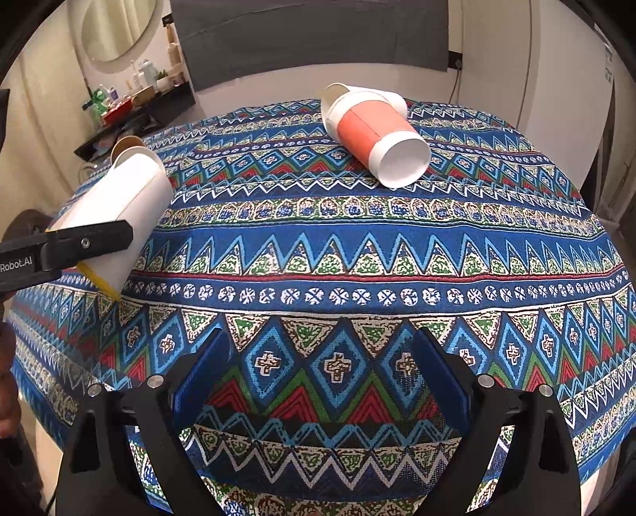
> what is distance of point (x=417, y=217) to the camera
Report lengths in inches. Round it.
about 7 in
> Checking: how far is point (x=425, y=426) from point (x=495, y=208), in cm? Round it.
about 19 cm
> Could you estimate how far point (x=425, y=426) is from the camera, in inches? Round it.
about 4 in
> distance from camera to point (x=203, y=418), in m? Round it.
about 0.10 m
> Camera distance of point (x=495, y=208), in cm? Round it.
about 18 cm
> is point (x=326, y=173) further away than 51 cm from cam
nope
